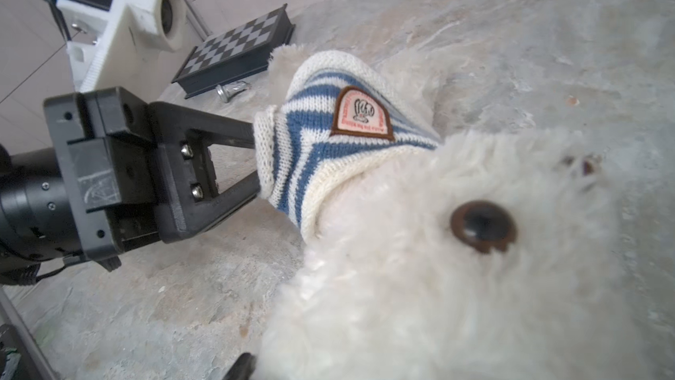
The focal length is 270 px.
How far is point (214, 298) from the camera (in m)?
0.277
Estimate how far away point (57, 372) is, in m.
0.320
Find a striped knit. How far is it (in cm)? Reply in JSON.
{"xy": [306, 161], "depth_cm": 13.6}
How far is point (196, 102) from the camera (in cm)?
54.4
